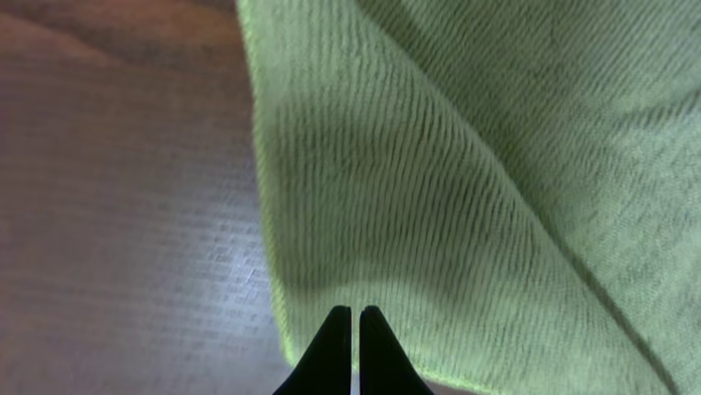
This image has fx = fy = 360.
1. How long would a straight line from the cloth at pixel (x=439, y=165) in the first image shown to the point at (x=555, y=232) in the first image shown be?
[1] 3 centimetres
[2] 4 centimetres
2
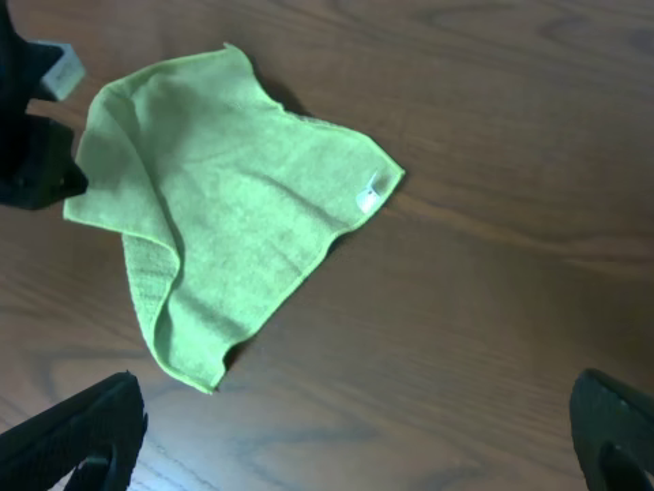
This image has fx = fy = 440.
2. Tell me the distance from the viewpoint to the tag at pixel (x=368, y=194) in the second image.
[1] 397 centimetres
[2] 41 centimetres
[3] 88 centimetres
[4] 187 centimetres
2
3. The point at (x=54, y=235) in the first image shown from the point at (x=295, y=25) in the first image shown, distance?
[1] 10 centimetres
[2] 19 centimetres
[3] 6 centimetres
1
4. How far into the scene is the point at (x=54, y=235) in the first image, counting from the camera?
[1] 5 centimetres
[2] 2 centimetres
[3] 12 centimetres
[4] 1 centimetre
3
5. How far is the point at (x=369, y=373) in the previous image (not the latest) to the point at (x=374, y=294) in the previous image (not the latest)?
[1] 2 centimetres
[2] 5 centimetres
2
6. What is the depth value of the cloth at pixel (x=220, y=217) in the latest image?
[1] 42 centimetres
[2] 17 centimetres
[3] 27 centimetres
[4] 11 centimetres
1
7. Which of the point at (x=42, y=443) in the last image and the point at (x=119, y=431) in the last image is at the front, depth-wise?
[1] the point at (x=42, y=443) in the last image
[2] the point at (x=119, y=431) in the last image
1
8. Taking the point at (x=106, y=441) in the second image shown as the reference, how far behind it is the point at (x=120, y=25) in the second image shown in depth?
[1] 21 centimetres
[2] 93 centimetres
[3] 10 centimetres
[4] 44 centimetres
4
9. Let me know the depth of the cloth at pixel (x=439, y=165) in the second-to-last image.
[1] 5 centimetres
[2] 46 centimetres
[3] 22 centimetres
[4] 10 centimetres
4
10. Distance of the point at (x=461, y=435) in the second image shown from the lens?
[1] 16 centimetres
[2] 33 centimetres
2
